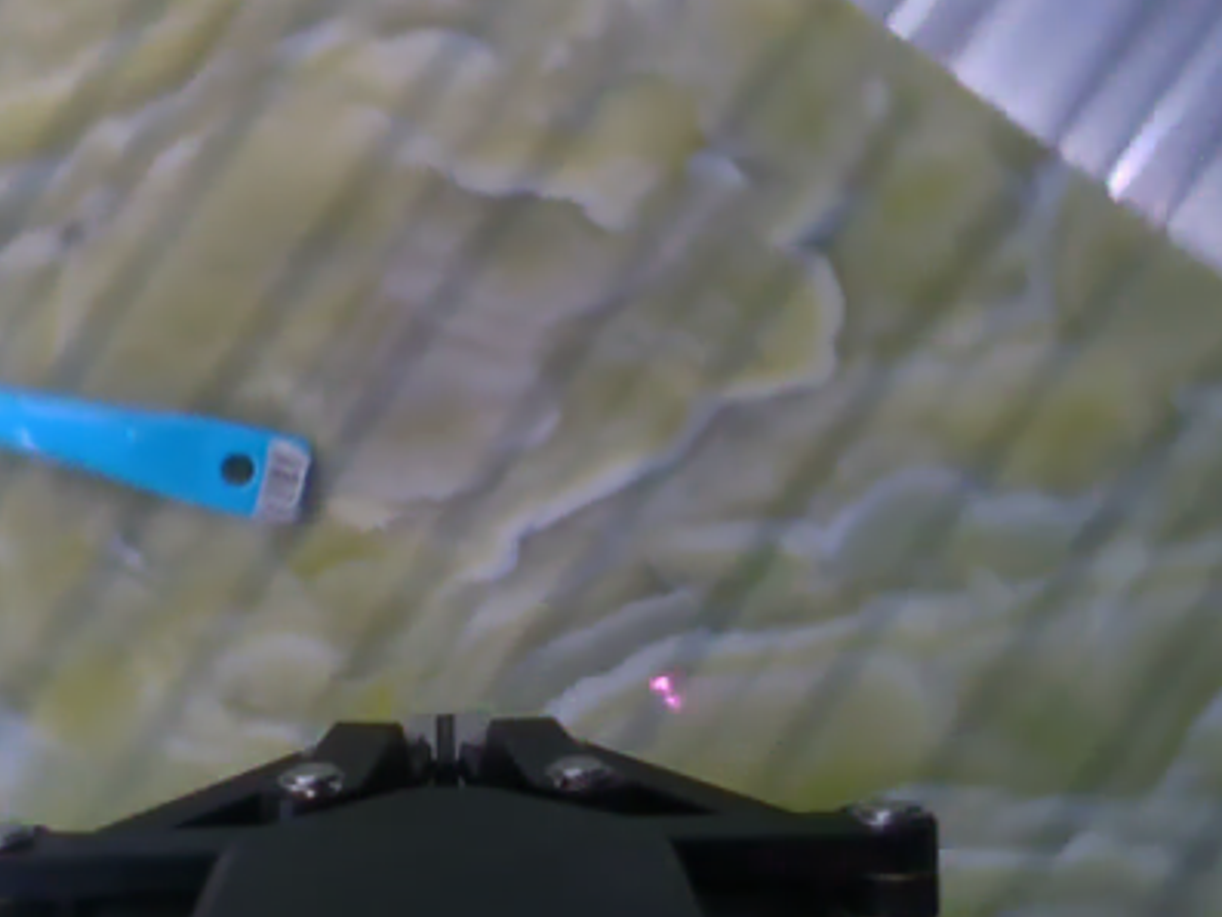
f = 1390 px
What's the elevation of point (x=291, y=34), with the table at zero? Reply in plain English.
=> Point (x=291, y=34) is 0.0 cm above the table.
